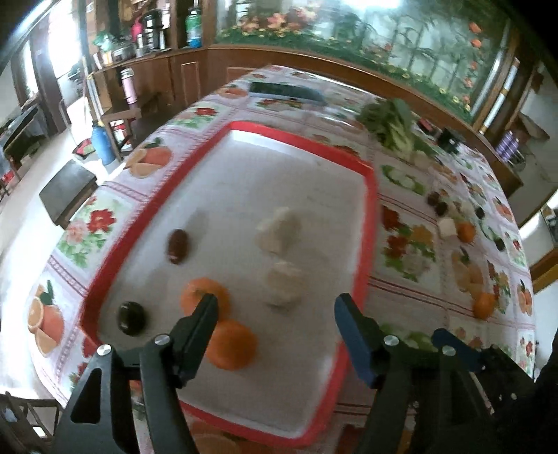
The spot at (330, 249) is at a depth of 20.3 centimeters.
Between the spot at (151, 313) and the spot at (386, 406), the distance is 17.4 centimeters.
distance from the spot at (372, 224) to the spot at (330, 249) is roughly 4.8 centimeters
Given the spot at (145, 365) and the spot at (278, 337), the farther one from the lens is the spot at (278, 337).
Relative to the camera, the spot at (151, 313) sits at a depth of 15.0 centimeters.
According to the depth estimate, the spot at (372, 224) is 18.9 centimeters from the camera.
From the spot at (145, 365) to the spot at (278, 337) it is 11.6 centimeters.
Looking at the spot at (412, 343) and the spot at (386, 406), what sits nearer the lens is the spot at (386, 406).
